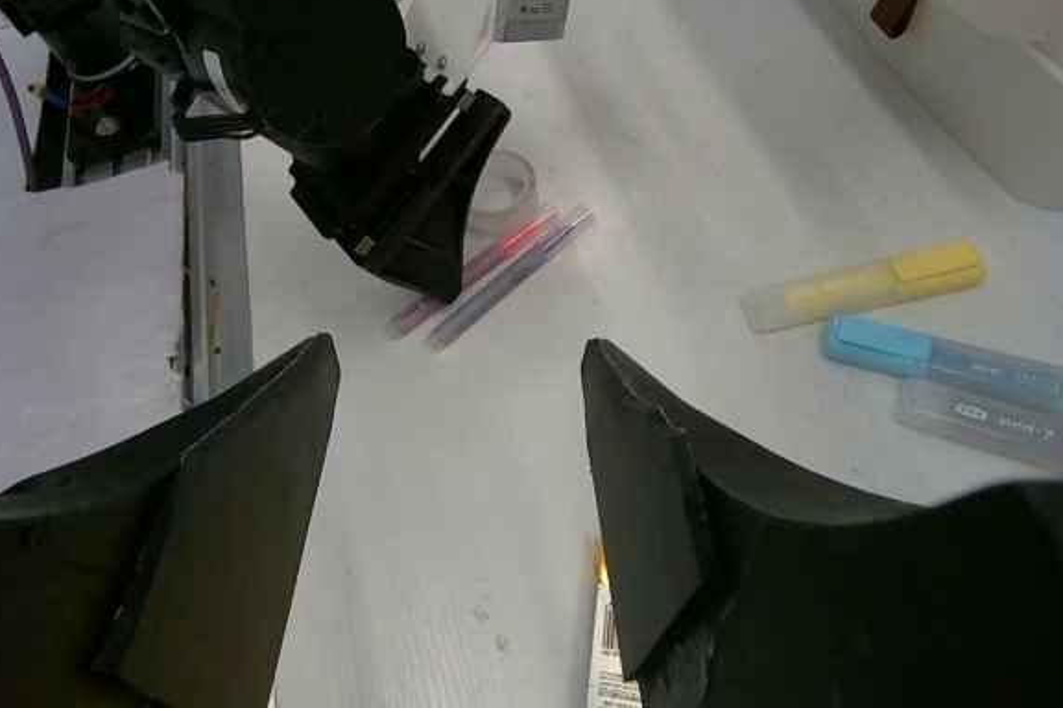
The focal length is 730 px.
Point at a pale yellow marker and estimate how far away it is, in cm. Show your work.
Pixel: (955, 266)
Endpoints: (744, 314), (982, 260)
Apparent size = sqrt((982 - 744)^2 + (314 - 260)^2) = 244 px
Actual size: about 11.6 cm
Distance from the camera = focal length * actual size / apparent size = 730 * 11.6 / 244 = 34.7 cm
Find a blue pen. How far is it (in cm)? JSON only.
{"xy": [868, 343], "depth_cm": 34.5}
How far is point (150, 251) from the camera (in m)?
0.474
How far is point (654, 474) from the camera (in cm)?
9.0
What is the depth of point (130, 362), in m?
0.431
